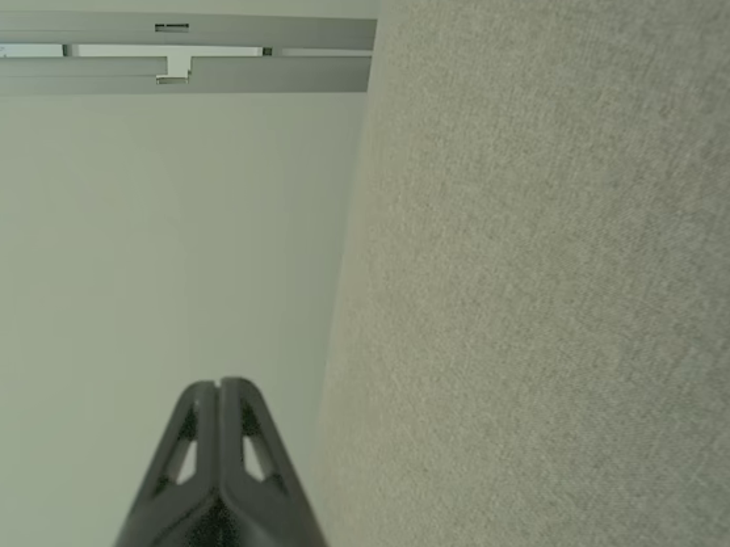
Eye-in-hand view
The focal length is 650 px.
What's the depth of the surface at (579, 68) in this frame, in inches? 9.0
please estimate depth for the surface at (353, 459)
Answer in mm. 452
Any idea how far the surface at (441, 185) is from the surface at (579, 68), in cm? 9.8
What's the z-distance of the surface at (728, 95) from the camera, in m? 0.181
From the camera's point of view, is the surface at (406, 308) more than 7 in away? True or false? true
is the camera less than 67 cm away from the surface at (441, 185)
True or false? true
